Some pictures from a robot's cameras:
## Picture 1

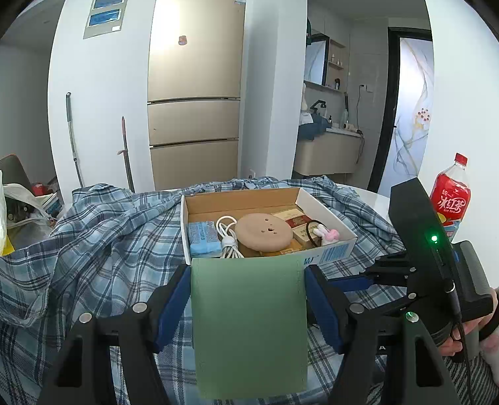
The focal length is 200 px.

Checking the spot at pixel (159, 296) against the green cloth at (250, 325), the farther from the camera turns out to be the green cloth at (250, 325).
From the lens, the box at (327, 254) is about 26 cm away.
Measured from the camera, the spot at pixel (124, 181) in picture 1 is 143 cm away.
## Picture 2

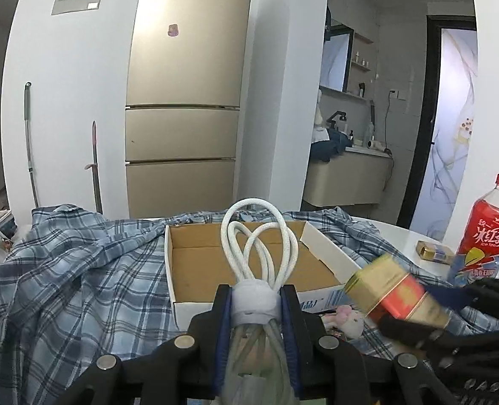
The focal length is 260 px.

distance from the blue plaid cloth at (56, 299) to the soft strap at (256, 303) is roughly 27 cm
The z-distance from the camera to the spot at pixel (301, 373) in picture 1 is 8 cm.
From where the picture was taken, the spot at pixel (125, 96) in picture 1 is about 115 cm away.
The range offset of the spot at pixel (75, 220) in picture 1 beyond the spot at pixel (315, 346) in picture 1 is 11 cm.
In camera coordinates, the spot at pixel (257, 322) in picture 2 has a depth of 10 cm.
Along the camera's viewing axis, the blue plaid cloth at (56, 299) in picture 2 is 23 cm out.
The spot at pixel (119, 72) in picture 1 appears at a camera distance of 103 cm.
